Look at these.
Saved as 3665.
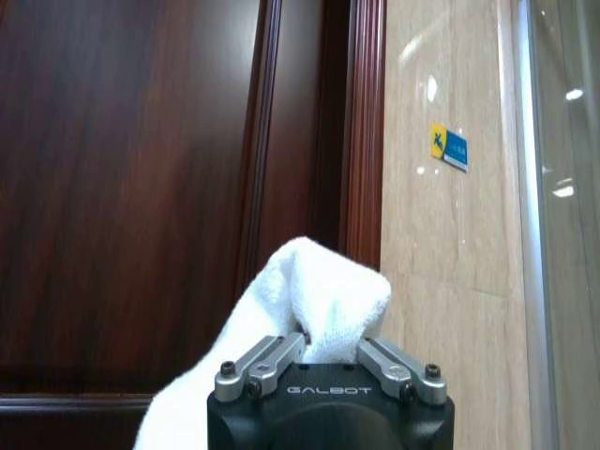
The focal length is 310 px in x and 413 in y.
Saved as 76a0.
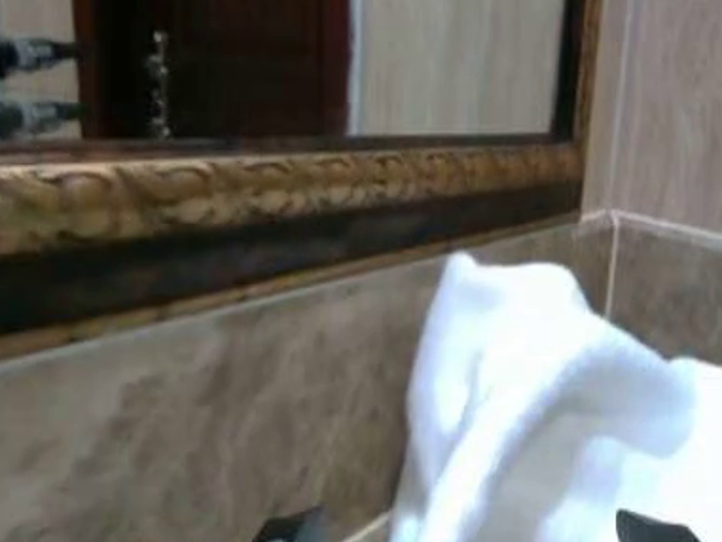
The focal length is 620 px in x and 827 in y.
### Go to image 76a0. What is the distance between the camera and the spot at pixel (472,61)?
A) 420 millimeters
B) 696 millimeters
B

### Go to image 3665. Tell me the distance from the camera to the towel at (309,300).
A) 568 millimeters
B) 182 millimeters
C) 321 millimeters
B

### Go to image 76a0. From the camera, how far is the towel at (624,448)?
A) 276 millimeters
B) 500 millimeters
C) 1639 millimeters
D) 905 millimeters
A

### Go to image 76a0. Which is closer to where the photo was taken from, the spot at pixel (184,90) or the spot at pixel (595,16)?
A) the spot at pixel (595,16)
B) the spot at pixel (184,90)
A

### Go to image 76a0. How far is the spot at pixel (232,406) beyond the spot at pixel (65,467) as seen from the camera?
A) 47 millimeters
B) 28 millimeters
A

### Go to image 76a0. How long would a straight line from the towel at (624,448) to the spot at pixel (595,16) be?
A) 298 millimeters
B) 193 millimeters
A

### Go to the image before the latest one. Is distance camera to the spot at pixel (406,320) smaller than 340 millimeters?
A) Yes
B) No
B

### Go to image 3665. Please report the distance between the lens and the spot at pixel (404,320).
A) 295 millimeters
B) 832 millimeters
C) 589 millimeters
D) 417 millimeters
C

